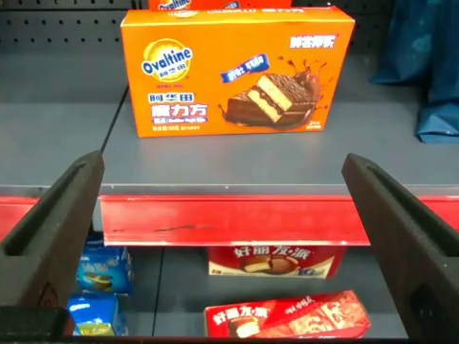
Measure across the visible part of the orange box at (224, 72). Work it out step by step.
Actual size ~ 21.2 cm
Edge pixels: (127, 74), (339, 70)
Size in the image = sqrt((339 - 127)**2 + (74 - 70)**2) = 212 px
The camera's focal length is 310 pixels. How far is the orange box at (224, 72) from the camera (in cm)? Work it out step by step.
Depth = focal length * actual size / size in the image = 310 * 21.2 / 212 = 31.0 cm
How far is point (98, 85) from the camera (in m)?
0.401
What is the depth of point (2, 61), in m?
0.450
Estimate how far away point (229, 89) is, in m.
0.317
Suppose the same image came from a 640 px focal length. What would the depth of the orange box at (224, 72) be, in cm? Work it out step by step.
Depth = focal length * actual size / size in the image = 640 * 21.2 / 212 = 64.0 cm
